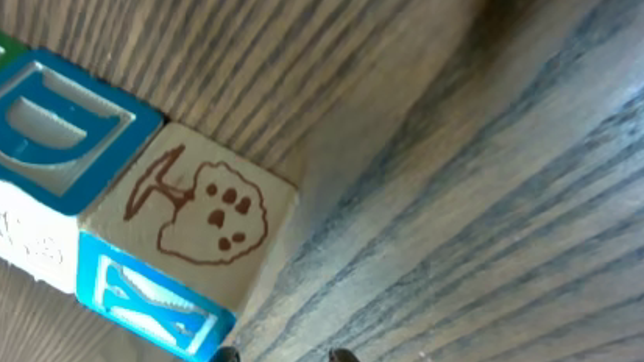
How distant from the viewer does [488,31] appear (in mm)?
69

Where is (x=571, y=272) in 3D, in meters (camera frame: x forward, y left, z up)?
(0.093, -0.044, -0.016)

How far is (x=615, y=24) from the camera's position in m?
0.06

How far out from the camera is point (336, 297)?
0.12m

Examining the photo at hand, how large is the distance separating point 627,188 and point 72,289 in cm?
9.5

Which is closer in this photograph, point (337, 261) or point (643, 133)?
point (643, 133)

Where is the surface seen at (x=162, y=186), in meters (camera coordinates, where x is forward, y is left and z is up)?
(0.088, 0.029, -0.001)

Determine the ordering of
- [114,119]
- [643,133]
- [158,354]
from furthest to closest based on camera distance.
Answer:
[158,354]
[114,119]
[643,133]

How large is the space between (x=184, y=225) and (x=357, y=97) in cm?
3.6

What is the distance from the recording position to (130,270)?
8.1 cm

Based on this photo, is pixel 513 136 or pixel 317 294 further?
pixel 317 294

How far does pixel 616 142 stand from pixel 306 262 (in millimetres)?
67

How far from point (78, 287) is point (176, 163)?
0.097 feet

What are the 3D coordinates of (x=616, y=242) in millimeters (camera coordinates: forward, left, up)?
(86, -48, -10)

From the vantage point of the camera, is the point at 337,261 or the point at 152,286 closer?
the point at 152,286

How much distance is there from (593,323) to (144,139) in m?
0.09

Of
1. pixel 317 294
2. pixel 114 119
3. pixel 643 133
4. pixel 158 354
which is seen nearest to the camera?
pixel 643 133

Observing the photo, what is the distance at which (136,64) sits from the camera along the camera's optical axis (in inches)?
3.63

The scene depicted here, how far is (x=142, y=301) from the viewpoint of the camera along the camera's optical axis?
8.5 centimetres

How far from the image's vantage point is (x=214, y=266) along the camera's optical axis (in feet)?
0.27

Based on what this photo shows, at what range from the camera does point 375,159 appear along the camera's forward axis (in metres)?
0.09

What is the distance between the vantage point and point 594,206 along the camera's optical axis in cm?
8.3
